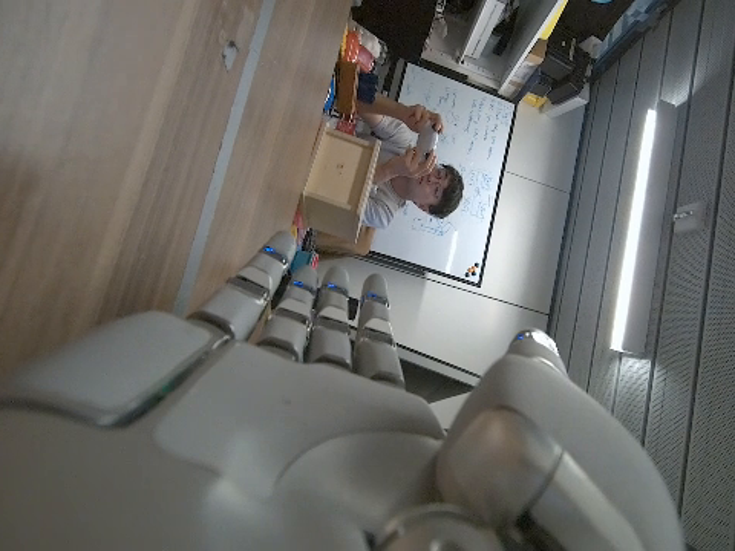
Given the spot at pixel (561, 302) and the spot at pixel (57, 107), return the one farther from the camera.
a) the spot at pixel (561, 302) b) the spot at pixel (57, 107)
a

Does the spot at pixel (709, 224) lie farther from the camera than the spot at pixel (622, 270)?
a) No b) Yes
a

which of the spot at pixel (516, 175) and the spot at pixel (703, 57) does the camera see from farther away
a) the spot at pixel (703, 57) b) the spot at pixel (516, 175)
b

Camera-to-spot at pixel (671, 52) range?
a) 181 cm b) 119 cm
a

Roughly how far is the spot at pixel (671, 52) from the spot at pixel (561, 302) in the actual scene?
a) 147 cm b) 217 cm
a

